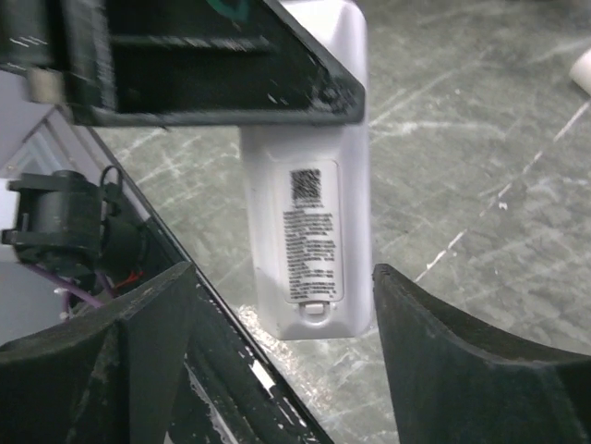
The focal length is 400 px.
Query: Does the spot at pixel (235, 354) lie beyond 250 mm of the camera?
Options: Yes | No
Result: Yes
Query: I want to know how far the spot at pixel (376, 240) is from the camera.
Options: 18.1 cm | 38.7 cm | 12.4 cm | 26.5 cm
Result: 38.7 cm
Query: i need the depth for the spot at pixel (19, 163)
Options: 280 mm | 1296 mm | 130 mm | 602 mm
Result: 602 mm
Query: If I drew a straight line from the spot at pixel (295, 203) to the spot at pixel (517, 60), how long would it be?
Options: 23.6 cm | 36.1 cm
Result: 36.1 cm
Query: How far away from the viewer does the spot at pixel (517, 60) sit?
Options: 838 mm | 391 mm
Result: 391 mm
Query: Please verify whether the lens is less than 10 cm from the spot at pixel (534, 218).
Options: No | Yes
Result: No
